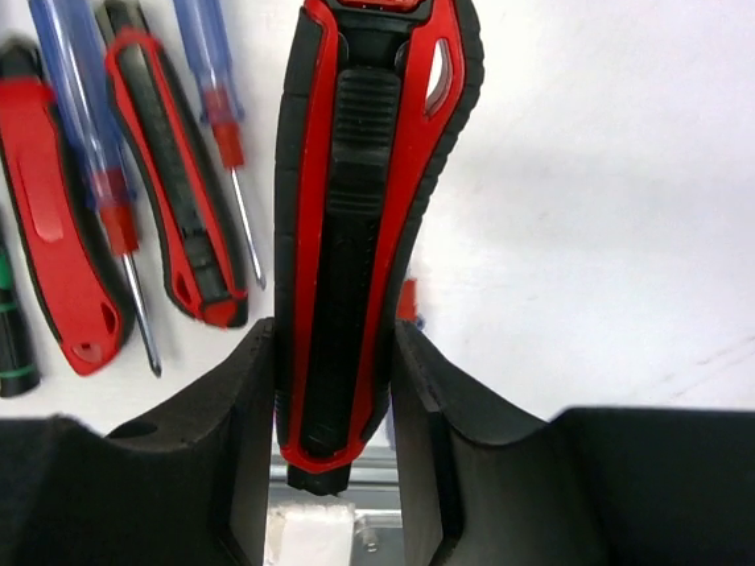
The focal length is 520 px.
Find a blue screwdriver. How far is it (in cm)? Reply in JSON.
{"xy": [196, 1], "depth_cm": 21.9}
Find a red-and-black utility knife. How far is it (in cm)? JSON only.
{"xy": [198, 236], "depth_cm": 24.5}
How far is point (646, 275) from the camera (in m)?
0.285
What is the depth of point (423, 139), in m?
0.106
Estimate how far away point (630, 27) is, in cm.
24.8
